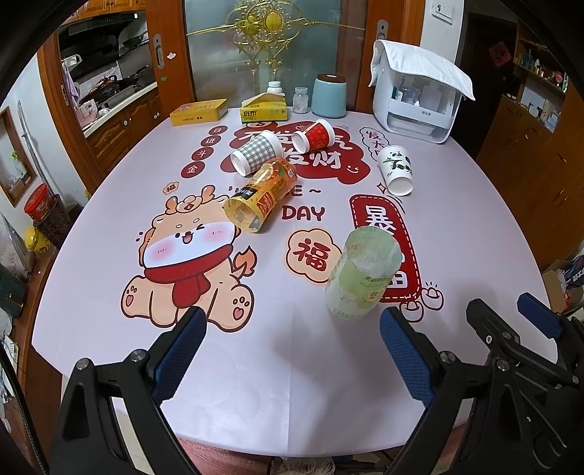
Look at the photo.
Seen from the camera, the white organiser box at pixel x=416, y=102 lies at a depth of 470mm.
distance from the spot at pixel x=212, y=420 to the panda cup at pixel x=396, y=168 is roughly 475mm
Of the pink printed table at pixel x=110, y=227 and the light blue canister at pixel x=329, y=95, the shallower in depth is the pink printed table.
The spot at pixel x=288, y=57 lies at roughly 549mm from the camera.
Looking at the yellow tin at pixel x=199, y=111 and the red cup at pixel x=314, y=135, the camera sits closer to the red cup.
Relative to the pale green cup at pixel x=360, y=272, the orange cup at pixel x=261, y=197 is further back by 124mm.
From the camera's viewpoint, the closer of the tissue box at pixel x=264, y=108 and the spot at pixel x=426, y=312 is the spot at pixel x=426, y=312.
Measured point to point, the white organiser box at pixel x=416, y=102 and the grey checked cup at pixel x=256, y=152 are 497mm apart.
